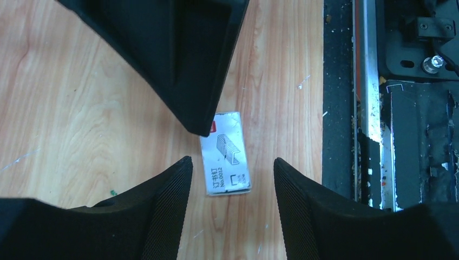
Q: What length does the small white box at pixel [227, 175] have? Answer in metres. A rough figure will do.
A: 0.06 metres
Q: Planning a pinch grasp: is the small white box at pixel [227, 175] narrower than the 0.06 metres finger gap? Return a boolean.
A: true
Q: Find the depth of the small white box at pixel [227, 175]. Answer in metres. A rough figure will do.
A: 0.16 metres
